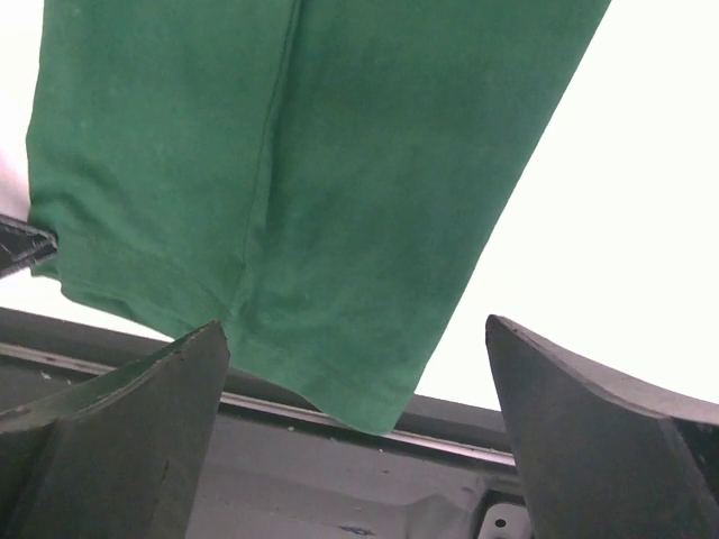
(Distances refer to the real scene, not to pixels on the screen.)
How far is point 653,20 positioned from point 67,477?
0.786ft

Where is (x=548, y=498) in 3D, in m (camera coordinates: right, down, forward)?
(0.044, 0.054, 0.104)

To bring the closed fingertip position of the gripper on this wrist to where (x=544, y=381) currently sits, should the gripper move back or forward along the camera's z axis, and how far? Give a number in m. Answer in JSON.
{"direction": "back", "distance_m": 0.044}

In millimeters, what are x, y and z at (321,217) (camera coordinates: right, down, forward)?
(-20, -27, 218)

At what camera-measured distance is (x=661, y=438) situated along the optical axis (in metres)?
0.065

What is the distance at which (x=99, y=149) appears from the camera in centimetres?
21.7

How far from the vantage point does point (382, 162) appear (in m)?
0.208

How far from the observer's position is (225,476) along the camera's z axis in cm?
26.1

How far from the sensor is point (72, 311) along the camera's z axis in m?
0.244

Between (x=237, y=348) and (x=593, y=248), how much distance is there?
18.8cm

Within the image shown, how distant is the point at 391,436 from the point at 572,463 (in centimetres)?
17.1

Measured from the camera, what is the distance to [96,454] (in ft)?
0.250

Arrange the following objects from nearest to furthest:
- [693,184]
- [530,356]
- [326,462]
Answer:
[530,356]
[693,184]
[326,462]

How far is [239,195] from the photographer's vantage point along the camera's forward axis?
217 mm

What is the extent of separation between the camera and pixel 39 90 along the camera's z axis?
8.35 inches

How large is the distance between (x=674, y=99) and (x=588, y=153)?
0.038 m

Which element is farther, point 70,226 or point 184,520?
point 70,226

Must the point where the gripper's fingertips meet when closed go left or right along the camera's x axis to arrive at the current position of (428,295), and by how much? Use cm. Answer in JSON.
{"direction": "right", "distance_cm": 3.4}

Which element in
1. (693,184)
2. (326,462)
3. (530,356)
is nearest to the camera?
(530,356)

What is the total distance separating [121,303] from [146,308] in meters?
0.014

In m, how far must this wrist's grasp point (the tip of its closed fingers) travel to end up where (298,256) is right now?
0.086

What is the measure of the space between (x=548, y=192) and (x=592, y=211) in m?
0.023

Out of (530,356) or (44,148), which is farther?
(44,148)

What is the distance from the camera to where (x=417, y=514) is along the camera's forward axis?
0.843 ft

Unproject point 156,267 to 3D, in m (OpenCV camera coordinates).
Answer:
(-0.108, -0.002, 0.231)

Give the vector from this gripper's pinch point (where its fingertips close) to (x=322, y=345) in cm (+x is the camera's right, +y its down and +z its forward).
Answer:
(-2.0, 2.1, 8.7)

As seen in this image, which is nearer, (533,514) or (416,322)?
(533,514)
